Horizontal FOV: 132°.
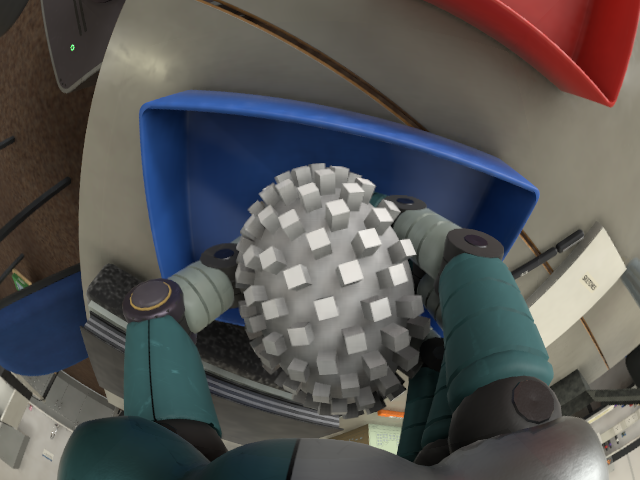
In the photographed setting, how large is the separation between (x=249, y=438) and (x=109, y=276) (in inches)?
13.41

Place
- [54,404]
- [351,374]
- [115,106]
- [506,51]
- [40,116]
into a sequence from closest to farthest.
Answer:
1. [351,374]
2. [506,51]
3. [115,106]
4. [40,116]
5. [54,404]

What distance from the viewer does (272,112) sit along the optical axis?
0.130m

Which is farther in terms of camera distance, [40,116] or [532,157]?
[40,116]

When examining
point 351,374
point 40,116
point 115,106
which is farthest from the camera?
point 40,116

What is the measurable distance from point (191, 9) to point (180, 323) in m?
0.207

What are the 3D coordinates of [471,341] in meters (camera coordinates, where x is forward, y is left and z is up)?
(0.065, -0.042, -0.028)

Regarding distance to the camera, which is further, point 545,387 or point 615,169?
point 615,169

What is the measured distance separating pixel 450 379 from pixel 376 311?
1.40 inches

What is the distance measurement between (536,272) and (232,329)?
0.377 metres

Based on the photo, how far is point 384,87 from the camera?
0.556ft

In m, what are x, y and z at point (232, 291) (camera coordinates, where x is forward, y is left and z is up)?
(0.155, 0.051, -0.030)

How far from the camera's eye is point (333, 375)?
10.6cm

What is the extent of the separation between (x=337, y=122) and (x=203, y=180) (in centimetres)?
13.1

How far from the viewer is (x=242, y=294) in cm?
16.6

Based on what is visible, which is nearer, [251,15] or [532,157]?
[251,15]

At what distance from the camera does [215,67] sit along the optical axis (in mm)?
163

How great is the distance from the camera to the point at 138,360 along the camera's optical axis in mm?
86

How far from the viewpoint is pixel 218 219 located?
234 mm

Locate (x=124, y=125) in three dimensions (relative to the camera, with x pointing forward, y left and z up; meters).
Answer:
(0.185, 0.169, 0.099)

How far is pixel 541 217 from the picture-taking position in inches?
8.64

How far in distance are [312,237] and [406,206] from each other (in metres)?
0.072

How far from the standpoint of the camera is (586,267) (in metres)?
0.238
